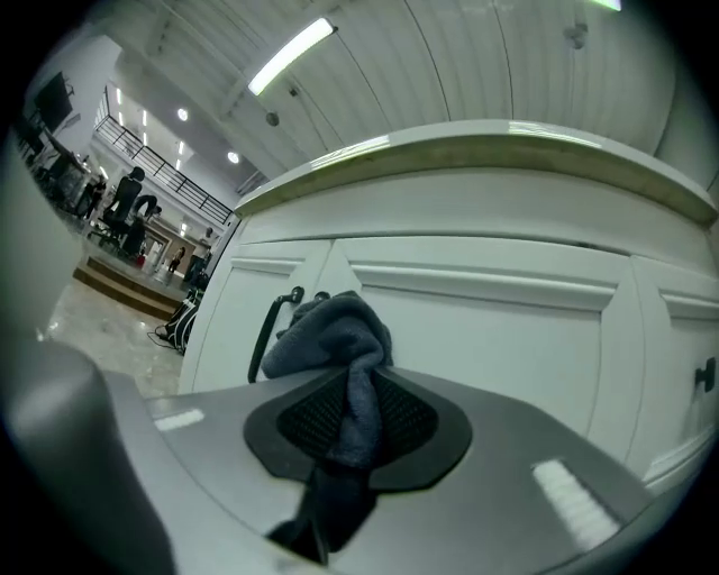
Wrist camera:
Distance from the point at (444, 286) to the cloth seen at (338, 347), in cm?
about 8.2 cm
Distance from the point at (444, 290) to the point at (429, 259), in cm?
about 2.6 cm
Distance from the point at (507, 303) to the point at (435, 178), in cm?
about 14.0 cm
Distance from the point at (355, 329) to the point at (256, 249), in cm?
about 23.9 cm
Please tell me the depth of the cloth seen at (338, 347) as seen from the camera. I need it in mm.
about 102 mm
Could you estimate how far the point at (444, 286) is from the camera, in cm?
about 11.2 cm
